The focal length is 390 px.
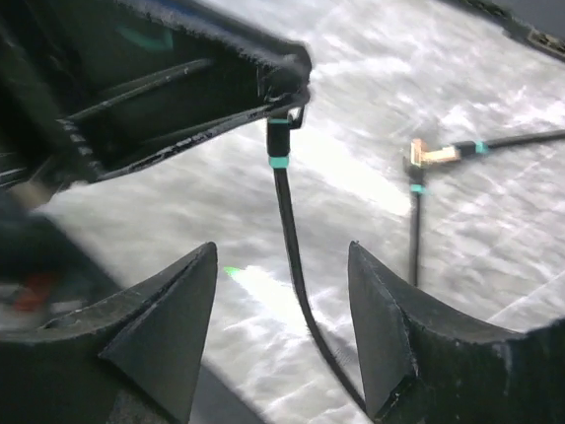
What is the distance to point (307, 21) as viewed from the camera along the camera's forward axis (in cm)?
36.4

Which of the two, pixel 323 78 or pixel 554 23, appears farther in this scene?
pixel 323 78

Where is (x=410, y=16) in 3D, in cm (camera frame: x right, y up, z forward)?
(11.3, 17.3, 33.3)

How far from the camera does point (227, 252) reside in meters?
0.35

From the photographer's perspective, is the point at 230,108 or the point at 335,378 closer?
the point at 230,108

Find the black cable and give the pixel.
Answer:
[297,287]

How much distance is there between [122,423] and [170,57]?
0.343 ft

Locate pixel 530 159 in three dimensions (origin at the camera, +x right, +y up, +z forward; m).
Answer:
(0.188, 0.040, 0.286)

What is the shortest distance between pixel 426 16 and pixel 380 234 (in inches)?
7.67

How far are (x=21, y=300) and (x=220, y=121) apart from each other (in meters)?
0.38

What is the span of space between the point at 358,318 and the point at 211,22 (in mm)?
106

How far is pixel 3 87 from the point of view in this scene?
11.4cm

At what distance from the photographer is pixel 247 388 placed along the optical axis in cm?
32.4

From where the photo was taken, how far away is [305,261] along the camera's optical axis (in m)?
0.33

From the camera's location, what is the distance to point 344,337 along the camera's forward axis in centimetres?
30.6

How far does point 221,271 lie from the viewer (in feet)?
1.14

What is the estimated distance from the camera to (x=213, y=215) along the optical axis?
0.36 meters

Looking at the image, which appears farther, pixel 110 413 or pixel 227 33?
pixel 227 33
